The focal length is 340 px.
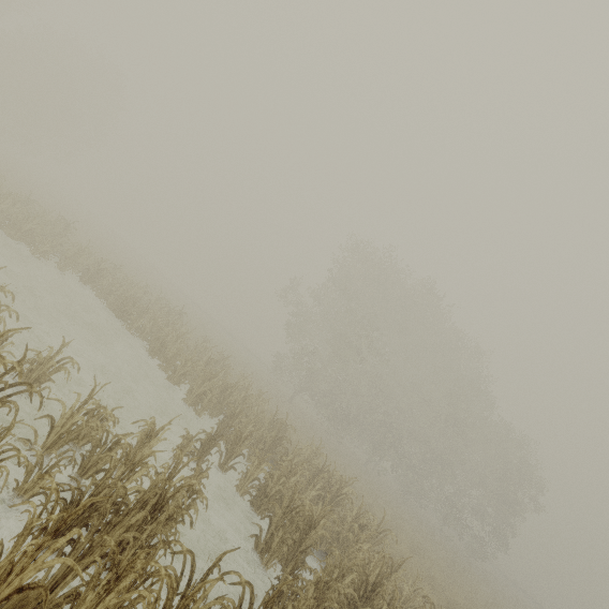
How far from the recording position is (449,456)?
29.3 metres

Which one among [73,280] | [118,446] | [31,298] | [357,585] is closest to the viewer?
[118,446]

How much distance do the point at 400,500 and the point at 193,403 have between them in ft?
89.8

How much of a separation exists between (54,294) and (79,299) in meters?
1.60

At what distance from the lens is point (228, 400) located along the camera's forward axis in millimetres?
14100

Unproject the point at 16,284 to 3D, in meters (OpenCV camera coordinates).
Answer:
(-10.51, -0.69, 12.62)

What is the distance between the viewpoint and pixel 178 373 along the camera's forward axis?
13.8 m

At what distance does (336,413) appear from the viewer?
93.6ft

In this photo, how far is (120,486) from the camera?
471cm

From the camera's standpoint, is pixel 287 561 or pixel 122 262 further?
pixel 122 262

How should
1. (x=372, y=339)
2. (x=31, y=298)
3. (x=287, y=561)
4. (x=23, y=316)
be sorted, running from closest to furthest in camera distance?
(x=287, y=561)
(x=23, y=316)
(x=31, y=298)
(x=372, y=339)

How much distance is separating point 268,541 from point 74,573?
4.85 metres

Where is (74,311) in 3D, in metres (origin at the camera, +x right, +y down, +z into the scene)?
(-9.78, 0.33, 14.66)

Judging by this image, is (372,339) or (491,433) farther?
(491,433)

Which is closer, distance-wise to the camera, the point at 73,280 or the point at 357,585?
the point at 357,585

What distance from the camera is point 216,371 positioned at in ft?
59.7

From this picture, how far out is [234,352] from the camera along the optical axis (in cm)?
3490
